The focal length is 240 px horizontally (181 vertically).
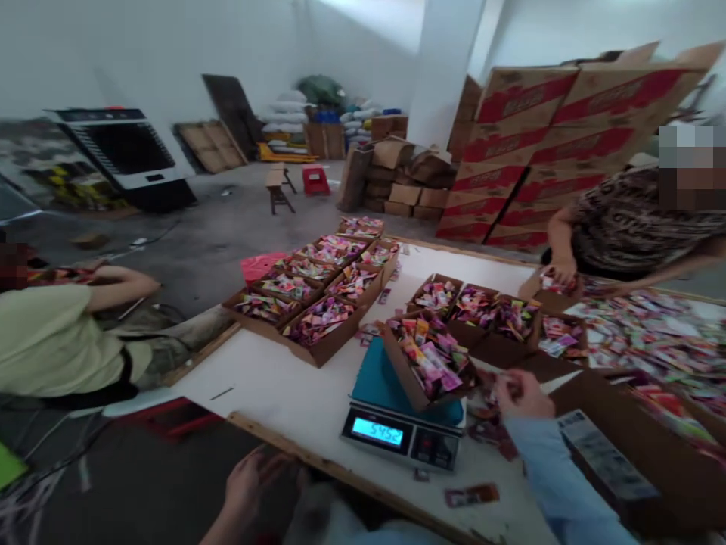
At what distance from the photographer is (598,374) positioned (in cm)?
40.5

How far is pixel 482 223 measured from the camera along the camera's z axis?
2.374m

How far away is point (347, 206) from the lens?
315.4 cm

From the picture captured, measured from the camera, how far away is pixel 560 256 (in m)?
0.939

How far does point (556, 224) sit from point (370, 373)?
1.051 m

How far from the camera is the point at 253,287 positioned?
81.6 cm

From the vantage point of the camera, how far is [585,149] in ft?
4.980

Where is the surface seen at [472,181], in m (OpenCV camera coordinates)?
(0.967, -1.061, 2.066)

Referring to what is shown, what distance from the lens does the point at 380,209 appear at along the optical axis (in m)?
3.291

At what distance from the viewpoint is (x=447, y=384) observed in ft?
1.411

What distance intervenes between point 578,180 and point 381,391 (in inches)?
88.02

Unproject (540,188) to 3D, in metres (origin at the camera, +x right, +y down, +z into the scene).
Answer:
(1.437, -0.900, 1.881)

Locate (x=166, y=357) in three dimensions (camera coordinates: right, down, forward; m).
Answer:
(-0.703, 0.404, 0.864)

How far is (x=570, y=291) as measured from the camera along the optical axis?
88.6 cm
